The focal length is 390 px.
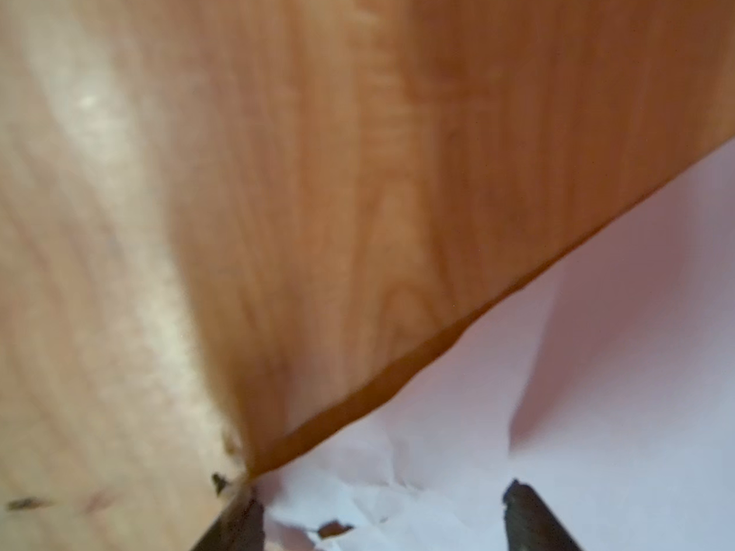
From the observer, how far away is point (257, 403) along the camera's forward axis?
8.7 cm

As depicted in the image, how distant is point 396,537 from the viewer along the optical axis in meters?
0.11

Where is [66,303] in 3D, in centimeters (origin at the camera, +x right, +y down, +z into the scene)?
(-5.4, 0.5, 7.1)

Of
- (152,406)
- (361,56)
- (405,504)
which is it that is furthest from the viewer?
(405,504)

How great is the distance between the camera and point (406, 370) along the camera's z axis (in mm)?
89

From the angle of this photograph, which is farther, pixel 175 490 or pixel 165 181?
pixel 175 490

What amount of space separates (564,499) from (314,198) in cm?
11.7

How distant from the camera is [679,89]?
72mm

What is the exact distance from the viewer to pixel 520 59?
6.5 cm

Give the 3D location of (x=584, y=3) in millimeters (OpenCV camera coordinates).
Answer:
(35, -41, 63)

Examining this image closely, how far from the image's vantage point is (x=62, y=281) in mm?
69

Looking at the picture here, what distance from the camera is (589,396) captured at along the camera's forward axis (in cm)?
10.2

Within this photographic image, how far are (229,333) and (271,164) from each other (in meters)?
0.03

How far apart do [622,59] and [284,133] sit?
0.06 metres

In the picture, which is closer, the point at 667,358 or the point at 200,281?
the point at 200,281

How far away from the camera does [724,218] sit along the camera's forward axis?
0.09m

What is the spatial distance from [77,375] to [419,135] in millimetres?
78

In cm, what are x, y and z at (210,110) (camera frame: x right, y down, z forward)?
(-2.4, -2.4, 6.2)

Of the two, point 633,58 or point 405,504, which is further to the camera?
point 405,504

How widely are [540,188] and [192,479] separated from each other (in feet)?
0.32

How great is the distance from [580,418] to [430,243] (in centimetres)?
6.8

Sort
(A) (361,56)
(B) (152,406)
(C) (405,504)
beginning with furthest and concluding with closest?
1. (C) (405,504)
2. (B) (152,406)
3. (A) (361,56)

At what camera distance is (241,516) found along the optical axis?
0.270ft
